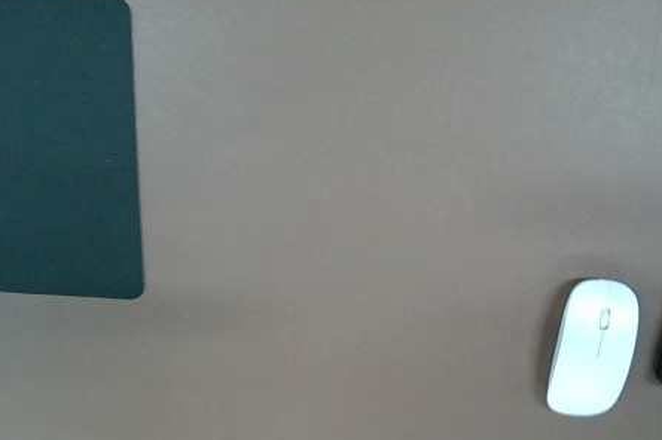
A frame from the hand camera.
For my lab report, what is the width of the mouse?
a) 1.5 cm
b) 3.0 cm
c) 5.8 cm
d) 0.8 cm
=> c) 5.8 cm
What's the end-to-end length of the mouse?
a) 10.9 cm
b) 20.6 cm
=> a) 10.9 cm
